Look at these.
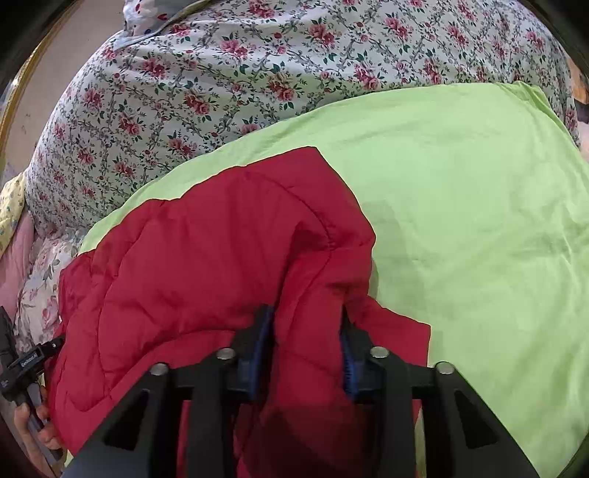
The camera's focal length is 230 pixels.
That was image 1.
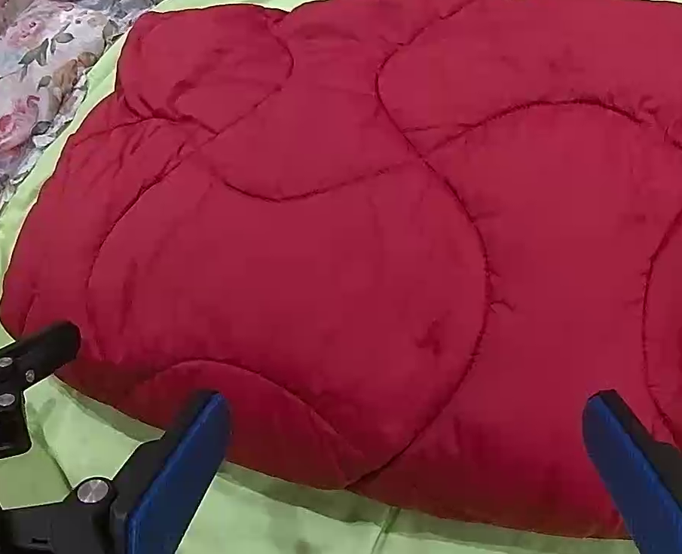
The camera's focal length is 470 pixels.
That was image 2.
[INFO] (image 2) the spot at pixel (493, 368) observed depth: 6.0 in.
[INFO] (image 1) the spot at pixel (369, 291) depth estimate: 6.7 in.
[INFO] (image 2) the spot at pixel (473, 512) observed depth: 6.4 in.
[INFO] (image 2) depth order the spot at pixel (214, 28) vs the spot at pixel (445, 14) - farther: The spot at pixel (214, 28).
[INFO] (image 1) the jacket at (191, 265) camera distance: 4.7 in.
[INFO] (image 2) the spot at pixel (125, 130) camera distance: 11.5 in.
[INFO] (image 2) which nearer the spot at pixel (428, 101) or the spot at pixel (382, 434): The spot at pixel (382, 434).
